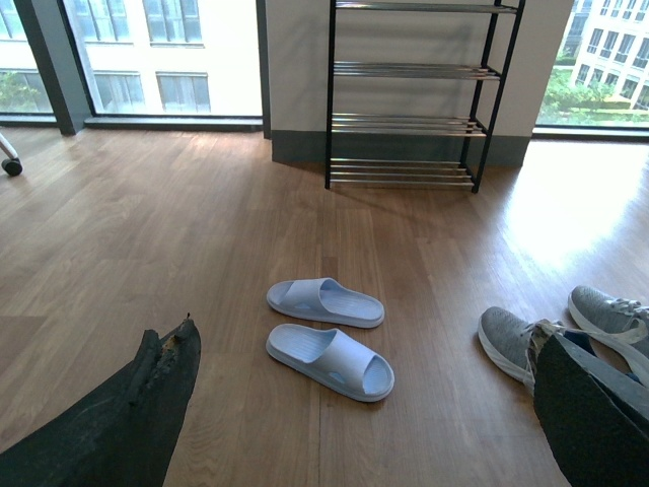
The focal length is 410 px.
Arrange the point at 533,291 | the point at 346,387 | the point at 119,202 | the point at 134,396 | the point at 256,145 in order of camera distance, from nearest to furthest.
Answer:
the point at 134,396 < the point at 346,387 < the point at 533,291 < the point at 119,202 < the point at 256,145

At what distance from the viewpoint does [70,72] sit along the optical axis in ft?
5.725

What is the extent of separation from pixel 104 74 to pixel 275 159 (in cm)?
104.5

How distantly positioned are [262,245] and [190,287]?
0.721 ft

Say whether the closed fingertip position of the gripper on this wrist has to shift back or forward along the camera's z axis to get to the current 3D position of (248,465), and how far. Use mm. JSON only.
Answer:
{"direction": "forward", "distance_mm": 472}

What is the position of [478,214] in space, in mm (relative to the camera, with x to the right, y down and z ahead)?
(445, -100, 1168)

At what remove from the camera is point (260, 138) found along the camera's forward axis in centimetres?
175.1

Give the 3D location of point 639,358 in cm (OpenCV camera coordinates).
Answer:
(56.7, 19.7, 72.1)

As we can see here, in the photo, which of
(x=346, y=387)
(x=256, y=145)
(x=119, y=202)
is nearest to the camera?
(x=346, y=387)

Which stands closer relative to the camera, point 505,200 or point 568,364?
point 568,364

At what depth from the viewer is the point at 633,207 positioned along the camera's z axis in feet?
3.994

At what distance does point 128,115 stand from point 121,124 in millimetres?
129

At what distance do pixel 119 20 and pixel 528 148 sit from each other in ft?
6.118

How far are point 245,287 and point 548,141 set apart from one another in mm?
1512

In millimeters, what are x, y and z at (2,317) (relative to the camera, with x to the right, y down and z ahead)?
(-647, 136, 806)

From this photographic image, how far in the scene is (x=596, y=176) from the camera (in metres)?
1.416

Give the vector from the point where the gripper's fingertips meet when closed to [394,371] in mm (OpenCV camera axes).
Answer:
(115, 194, 609)

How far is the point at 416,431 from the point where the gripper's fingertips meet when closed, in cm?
59.3

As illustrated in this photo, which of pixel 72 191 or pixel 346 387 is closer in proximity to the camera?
pixel 346 387

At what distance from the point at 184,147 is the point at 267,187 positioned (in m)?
0.550

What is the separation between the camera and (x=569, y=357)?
0.084m

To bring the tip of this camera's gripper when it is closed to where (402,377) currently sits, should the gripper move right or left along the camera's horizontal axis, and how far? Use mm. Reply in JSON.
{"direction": "right", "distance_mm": 126}

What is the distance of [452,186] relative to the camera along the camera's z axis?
4.417 ft

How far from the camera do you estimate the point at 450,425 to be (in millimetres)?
627

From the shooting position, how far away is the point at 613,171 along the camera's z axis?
4.736ft

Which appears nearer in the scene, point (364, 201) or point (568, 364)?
point (568, 364)

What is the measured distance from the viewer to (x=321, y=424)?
0.625 meters
